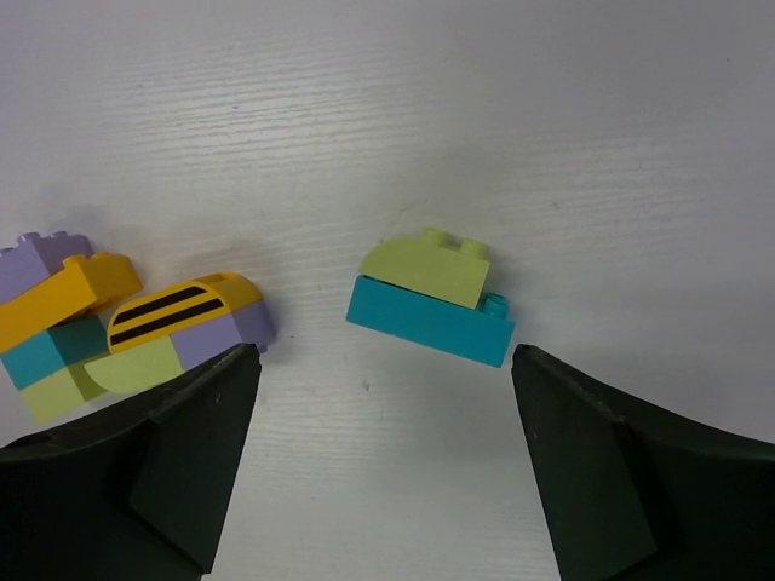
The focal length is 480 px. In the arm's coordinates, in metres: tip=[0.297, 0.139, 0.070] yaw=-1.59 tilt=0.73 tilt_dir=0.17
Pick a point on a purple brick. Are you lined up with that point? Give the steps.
Purple brick: at (36, 259)
Going straight down, the gripper lands at: (400, 329)
Offset right in the picture ≈ -0.163 m
Offset up in the picture ≈ 0.027 m
Picture right, in the arm's axes = (cos(yaw), sin(yaw)) = (cos(-1.59), sin(-1.59)) = (-0.019, -1.000)
Picture up, in the arm's axes = (-sin(yaw), cos(yaw)) = (1.000, -0.019)
Move = offset right · picture right + offset up · picture up = -0.163 · (-0.019, -1.000) + 0.027 · (1.000, -0.019) = (0.030, 0.162) m
Target = tip + move = (0.297, 0.139) + (0.030, 0.162) = (0.327, 0.301) m
Length of the move = √(0.030² + 0.162²) = 0.165 m
Lined up (within 0.02 m)? 0.165 ≥ 0.02, so no
